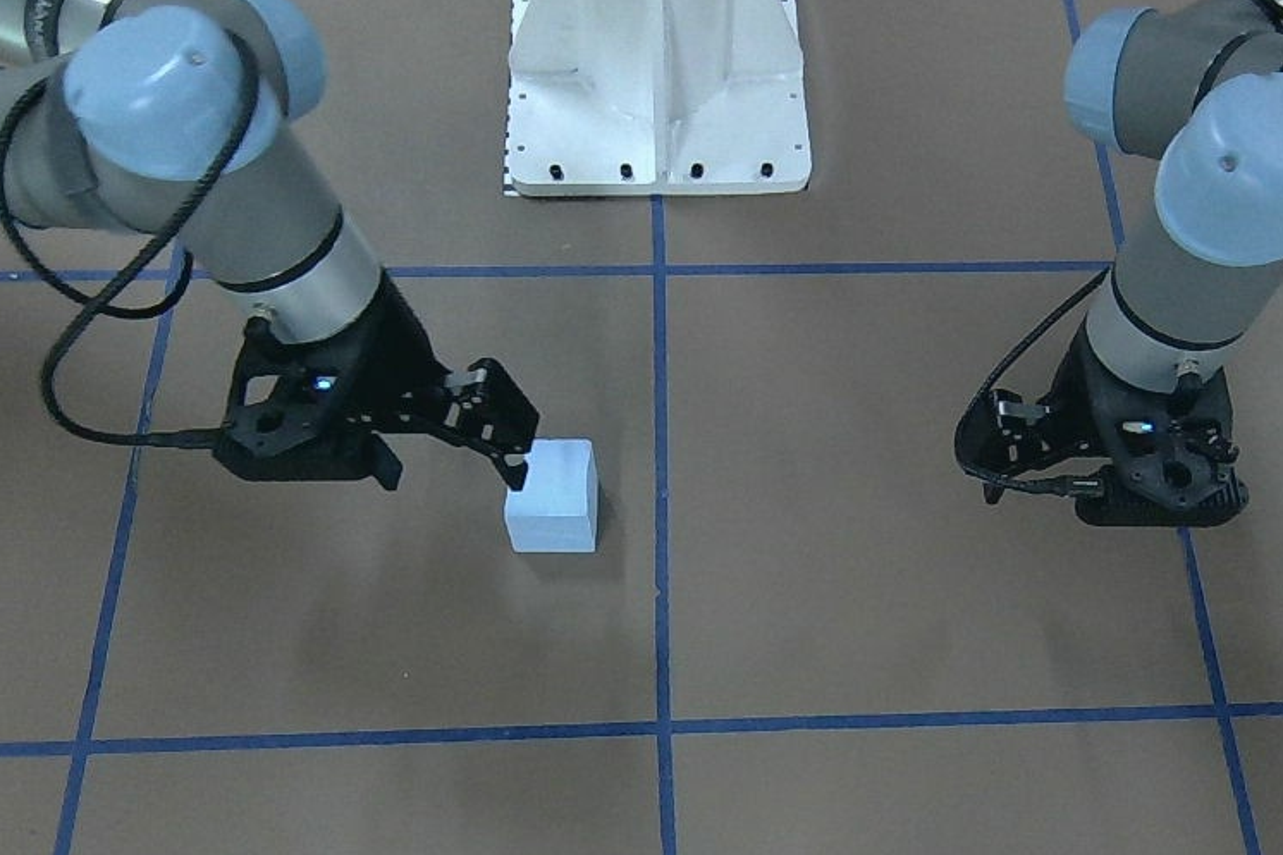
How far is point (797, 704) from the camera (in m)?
0.847
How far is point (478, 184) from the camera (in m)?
1.023
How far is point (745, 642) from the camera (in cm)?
86.3
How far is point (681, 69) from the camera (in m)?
0.986
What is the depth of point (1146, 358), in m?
0.601
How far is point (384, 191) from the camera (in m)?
1.017
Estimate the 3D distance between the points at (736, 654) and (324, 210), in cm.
41.4
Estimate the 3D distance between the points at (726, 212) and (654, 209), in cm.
6.2
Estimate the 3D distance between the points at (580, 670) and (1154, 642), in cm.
42.4
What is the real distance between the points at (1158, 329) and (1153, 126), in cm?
14.3
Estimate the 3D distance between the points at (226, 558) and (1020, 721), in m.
0.591
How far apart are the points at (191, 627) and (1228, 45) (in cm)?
75.4
